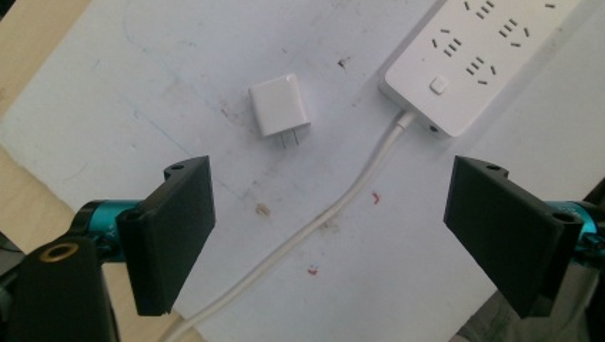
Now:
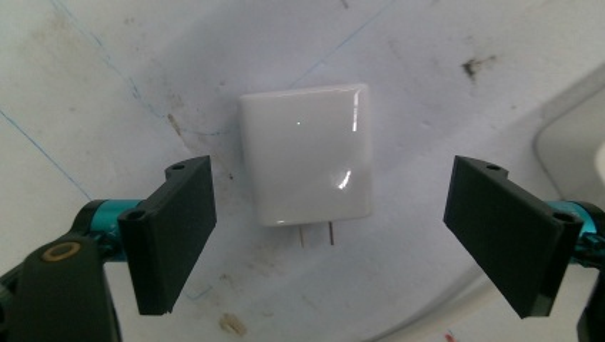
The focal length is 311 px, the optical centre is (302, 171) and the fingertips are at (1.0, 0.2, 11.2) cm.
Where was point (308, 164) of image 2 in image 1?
[277, 107]
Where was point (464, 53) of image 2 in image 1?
[337, 58]
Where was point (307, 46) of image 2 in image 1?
[273, 69]
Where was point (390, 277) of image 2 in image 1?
[334, 164]
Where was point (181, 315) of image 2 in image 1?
[236, 210]
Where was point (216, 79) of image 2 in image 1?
[239, 90]
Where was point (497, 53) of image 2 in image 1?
[350, 55]
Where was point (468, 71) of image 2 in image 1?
[341, 65]
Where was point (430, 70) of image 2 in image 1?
[325, 68]
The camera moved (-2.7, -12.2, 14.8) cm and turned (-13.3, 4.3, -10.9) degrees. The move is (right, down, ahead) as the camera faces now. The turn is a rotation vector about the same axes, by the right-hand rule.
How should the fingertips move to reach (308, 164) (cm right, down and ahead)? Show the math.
Match in image 1: (277, 107)
Lens distortion: small
Without the rotation = (277, 107) rotated by (13.3, -4.3, 10.9) degrees = (271, 20)
Disparity in y = 20 - 164 = -144 px
Pixels from centre = 20 - 171 = -151 px
Depth = (focal length * move down - pixels from centre * move ahead) / disparity = (311 * (-12.2) - (-151) * 14.8) / (-144) = (-3794.2 - (-2234.8)) / (-144) = -1559.4 / (-144) = 10.8 cm
Right of the camera = (x - centre x) * depth / focal length = (308 - 302) * 10.8 / 311 = 0.2 cm
Down from the camera = (y - centre y) * depth / focal length = (164 - 171) * 10.8 / 311 = -0.2 cm
From the fingertips = (right, down, depth) - fingertips = (0.2, -0.2, 10.8) - (1.0, 0.2, 11.2) = (-0.8, -0.4, -0.4) cm
If I closed now, would that point be between the fingertips? yes
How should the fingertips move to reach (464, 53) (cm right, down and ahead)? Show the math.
Match in image 1: (337, 58)
Lens distortion: small
Without the rotation = (337, 58) rotated by (13.3, -4.3, 10.9) degrees = (347, -23)
Disparity in x = 347 - 464 = -117 px
Pixels from centre = 347 - 302 = 45 px
Depth = (focal length * move right - pixels from centre * move ahead) / disparity = (311 * (-2.7) - 45 * 14.8) / (-117) = (-839.7 - 666) / (-117) = -1505.7 / (-117) = 12.9 cm
Right of the camera = (x - centre x) * depth / focal length = (464 - 302) * 12.9 / 311 = 6.7 cm
Down from the camera = (y - centre y) * depth / focal length = (53 - 171) * 12.9 / 311 = -4.9 cm
From the fingertips = (right, down, depth) - fingertips = (6.7, -4.9, 12.9) - (1.0, 0.2, 11.2) = (5.7, -5.1, 1.7) cm
If I closed now, would that point be between the fingertips? no
